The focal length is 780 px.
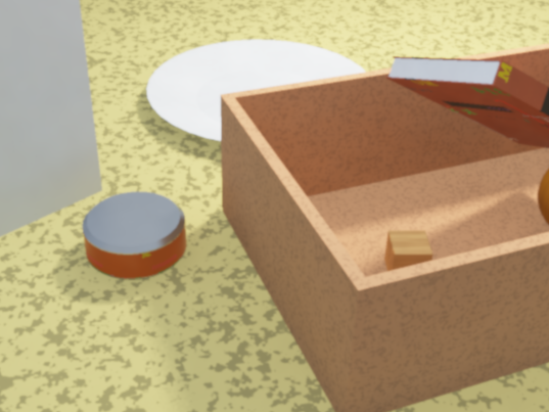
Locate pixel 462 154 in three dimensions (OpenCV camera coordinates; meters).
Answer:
(0.189, -0.051, 0.778)

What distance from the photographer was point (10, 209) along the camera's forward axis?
67.2 cm

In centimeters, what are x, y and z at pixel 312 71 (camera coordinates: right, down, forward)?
(4.6, -16.5, 94.3)

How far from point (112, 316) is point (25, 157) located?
0.17 meters

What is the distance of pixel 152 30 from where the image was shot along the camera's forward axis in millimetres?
1055

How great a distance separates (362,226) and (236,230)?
0.372 feet

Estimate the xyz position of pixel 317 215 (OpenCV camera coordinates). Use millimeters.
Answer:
(28, 6, 510)

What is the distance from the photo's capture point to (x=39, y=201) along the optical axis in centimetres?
69.0

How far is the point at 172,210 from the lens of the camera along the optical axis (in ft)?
2.15

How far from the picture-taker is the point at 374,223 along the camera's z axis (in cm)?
70.1

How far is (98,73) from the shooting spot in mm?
943

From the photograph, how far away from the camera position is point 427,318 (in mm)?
490

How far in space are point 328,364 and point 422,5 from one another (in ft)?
2.54

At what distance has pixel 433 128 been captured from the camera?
744 millimetres

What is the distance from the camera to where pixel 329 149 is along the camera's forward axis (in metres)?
0.71
